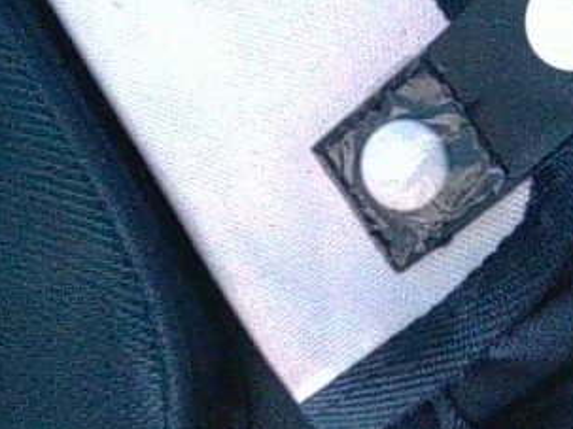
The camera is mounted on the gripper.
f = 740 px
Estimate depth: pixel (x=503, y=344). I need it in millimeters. It's about 111 mm away.
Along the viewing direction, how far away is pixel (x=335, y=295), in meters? About 0.124 m from the camera.
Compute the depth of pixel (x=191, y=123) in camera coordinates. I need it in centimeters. Around 13.5 cm.
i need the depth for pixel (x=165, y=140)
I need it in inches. Depth: 5.4 in.
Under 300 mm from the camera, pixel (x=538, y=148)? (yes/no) yes
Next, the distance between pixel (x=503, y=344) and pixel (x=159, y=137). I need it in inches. About 2.8 in.
